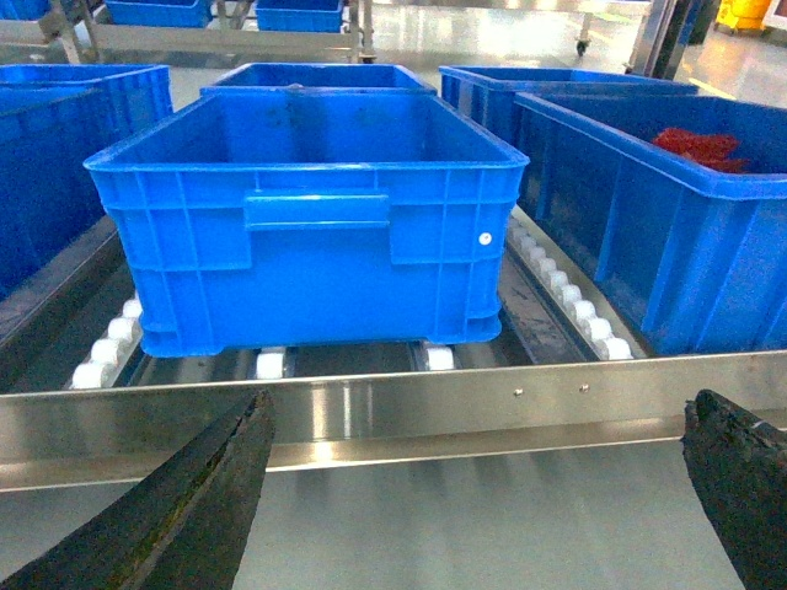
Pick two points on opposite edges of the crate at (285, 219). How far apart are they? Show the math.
Real size ~ 29.1 cm
Edge pixels: (119, 228), (511, 209)
Size in pixels = sqrt((511 - 119)**2 + (228 - 209)**2) = 392 px
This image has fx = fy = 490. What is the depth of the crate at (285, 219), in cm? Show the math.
Distance = focal length * real size / size in pixels = 490 * 29.1 / 392 = 36.4 cm
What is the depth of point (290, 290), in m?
0.395
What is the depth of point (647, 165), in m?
0.431
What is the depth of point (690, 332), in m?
0.437
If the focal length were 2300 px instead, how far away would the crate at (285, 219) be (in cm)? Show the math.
Distance = focal length * real size / size in pixels = 2300 * 29.1 / 392 = 170.7 cm
